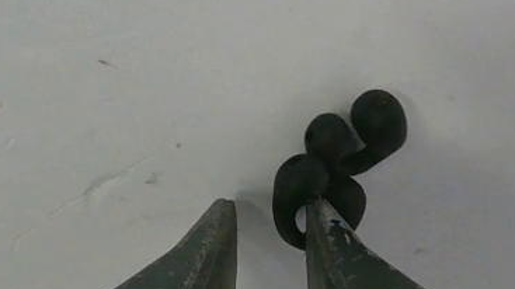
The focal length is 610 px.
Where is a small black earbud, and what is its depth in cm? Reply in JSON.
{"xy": [376, 114], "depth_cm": 15.9}
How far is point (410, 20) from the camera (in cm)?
16.1
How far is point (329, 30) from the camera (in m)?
0.151
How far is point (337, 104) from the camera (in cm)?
15.9
